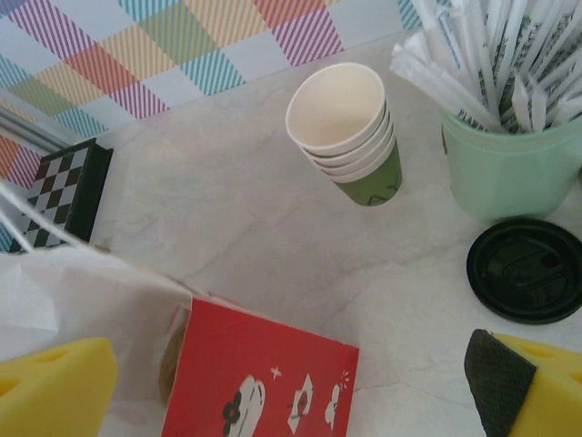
Prompt: If you measured straight from the point at column 283, row 363 to the point at column 490, row 410 with a ruler, what would you get? Use m. Roughly is fine. Just the number.
Response: 0.16

Prompt: What distance is the point at column 409, row 325 from the camera at? Use m. Roughly is fine. Just the number.
Response: 0.36

Prompt: Using depth, how far is the point at column 163, row 268 from the point at column 409, row 325? Use m. Roughly is fine. Just the number.
Response: 0.36

Prompt: Work out how far the point at column 490, row 410 is from the camera's viewpoint. Use m. Roughly is fine. Just the number.
Response: 0.08

Prompt: For the point at column 163, row 268 and the point at column 328, row 73, whose distance to the camera is larger?
Response: point at column 163, row 268

Prompt: Estimate the camera's range to the point at column 406, row 287. Use m. Roughly is fine. Just the number.
Response: 0.37

